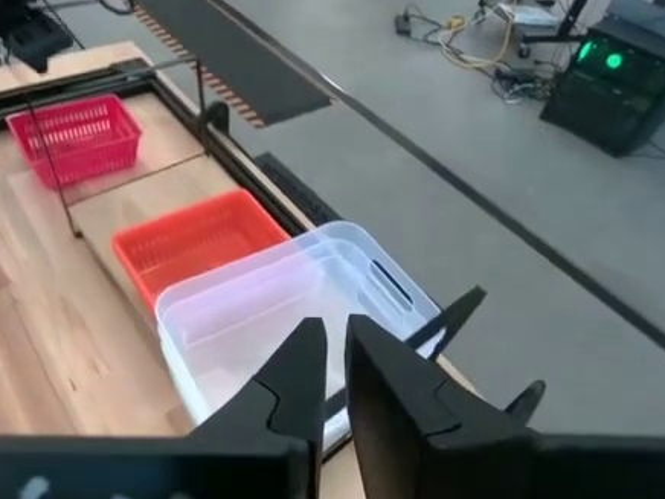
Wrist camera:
Looking at the red basket at (92,130), how wide is it?
15.9 cm

How far off is the red basket at (92,130) from whoever took this picture?
The camera is 75.0 cm from the red basket at (92,130).

